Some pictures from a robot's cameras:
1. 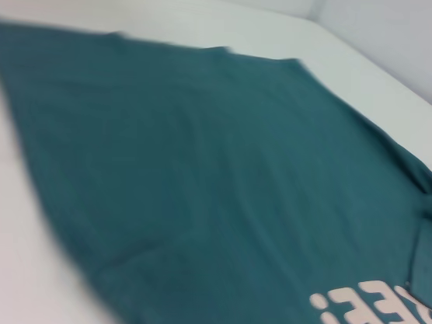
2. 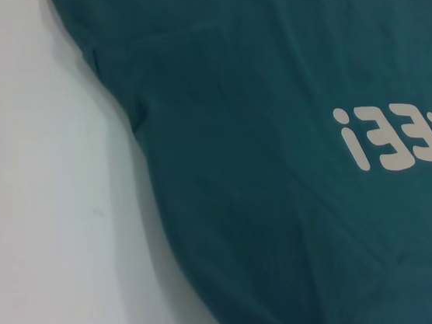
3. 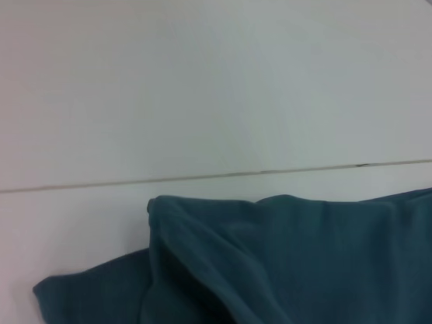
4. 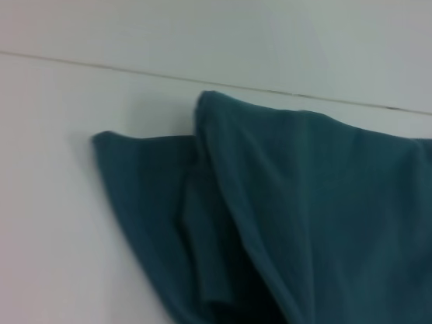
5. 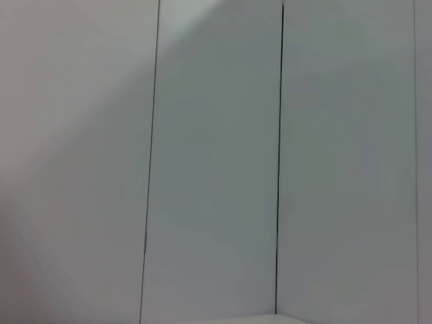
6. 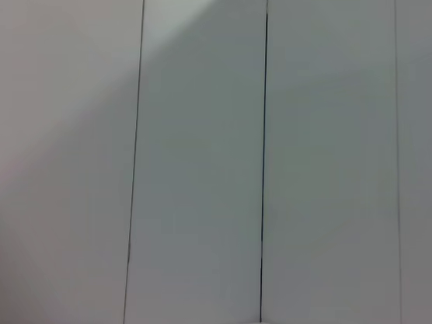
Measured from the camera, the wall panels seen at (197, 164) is 1.112m away.
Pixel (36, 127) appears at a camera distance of 0.904m.
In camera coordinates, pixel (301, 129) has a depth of 1.153m.
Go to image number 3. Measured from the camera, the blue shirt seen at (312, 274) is 0.329m away.
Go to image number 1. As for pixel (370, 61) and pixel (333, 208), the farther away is pixel (370, 61).
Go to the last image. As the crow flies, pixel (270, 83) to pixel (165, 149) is 0.367m.
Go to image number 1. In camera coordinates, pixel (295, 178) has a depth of 0.508m.
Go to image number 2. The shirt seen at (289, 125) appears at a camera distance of 0.308m.
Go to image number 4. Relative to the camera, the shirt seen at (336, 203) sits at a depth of 0.336m.
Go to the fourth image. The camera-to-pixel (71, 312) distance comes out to 0.217m.
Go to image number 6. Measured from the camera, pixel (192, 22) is 1.138m away.
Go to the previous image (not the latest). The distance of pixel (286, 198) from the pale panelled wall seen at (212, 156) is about 0.229m.
